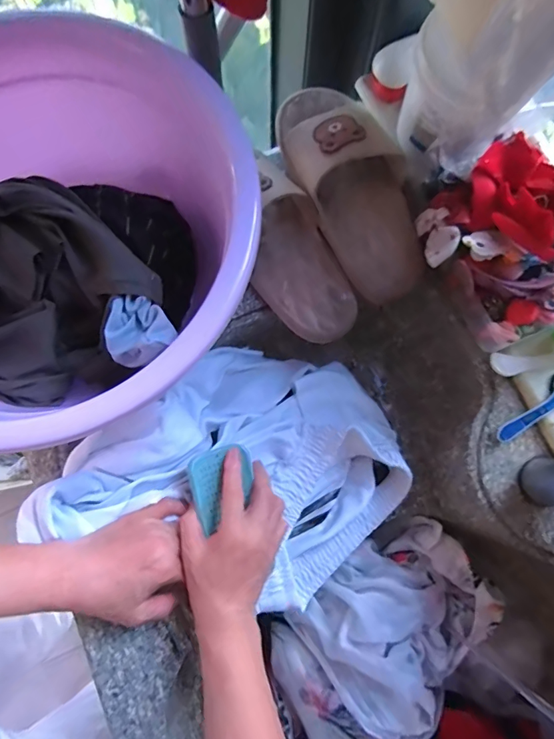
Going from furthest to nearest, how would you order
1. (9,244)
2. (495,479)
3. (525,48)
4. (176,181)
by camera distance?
(176,181)
(495,479)
(9,244)
(525,48)

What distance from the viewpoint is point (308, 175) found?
0.468 m

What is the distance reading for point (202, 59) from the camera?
1.451 feet

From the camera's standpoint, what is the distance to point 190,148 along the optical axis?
20.03 inches

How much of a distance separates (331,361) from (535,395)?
235 mm

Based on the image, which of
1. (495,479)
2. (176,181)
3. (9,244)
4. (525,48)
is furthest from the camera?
(176,181)

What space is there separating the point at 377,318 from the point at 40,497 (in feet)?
1.465

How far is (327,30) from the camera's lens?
584 millimetres

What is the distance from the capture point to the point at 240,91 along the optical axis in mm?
733

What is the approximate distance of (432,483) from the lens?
570 millimetres

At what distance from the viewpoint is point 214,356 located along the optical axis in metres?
0.534

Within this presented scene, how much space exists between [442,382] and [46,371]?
466 millimetres

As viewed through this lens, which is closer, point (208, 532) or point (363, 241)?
point (208, 532)

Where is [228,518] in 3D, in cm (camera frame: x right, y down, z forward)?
(-4.5, 14.0, 41.7)

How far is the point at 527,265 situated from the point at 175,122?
0.399 meters

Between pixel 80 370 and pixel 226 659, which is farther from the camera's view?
pixel 80 370

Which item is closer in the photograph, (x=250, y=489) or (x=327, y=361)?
(x=250, y=489)

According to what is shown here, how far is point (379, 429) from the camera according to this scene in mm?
561

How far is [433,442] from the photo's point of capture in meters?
0.579

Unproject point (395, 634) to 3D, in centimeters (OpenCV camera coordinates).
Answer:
(13.3, 29.8, 50.2)

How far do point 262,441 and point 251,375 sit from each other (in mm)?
81

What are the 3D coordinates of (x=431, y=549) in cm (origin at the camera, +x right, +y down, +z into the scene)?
(19.6, 22.9, 56.7)

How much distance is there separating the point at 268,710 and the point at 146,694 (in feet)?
0.506
